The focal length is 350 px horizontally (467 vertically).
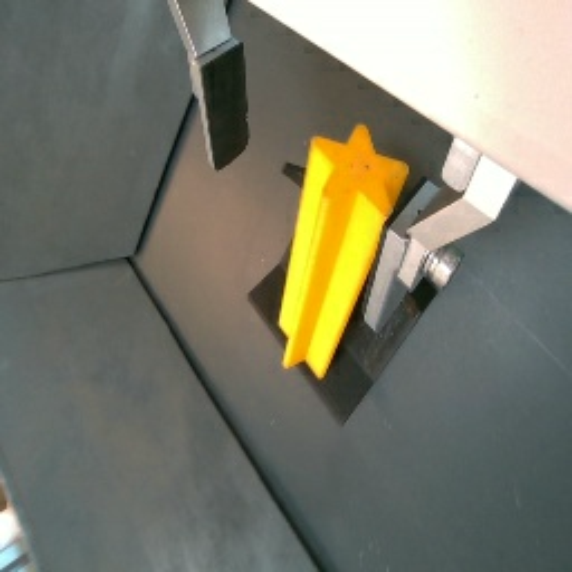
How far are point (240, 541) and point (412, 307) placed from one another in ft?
0.836

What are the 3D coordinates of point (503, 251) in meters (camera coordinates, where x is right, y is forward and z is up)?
(0.161, 0.248, 0.019)

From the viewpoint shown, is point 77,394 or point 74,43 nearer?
point 74,43

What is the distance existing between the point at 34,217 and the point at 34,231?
0.014m

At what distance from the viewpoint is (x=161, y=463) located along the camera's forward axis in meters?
0.371

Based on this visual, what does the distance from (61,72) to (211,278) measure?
221mm

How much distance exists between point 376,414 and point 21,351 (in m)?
0.408

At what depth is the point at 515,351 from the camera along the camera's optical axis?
9.81 inches

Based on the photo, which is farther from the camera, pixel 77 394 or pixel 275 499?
pixel 77 394

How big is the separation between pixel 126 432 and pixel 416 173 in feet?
1.153

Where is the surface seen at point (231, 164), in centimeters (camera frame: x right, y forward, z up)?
(-5.0, 36.5, 9.6)

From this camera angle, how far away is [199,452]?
0.375m

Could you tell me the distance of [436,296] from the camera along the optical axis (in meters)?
0.274

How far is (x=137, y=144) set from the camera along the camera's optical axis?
392 mm

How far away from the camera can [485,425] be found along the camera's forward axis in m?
0.263

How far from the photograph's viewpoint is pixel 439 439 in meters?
0.281

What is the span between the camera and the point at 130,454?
0.373 m

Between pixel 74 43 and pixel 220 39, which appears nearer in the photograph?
pixel 220 39

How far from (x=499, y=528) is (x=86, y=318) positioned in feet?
1.486

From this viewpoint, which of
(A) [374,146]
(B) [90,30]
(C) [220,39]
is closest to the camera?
(C) [220,39]

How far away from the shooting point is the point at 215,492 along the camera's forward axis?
1.185 ft

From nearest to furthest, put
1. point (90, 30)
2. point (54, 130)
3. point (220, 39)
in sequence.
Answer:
point (220, 39) → point (90, 30) → point (54, 130)

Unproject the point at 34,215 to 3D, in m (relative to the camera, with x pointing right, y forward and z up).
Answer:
(-0.295, 0.416, 0.064)
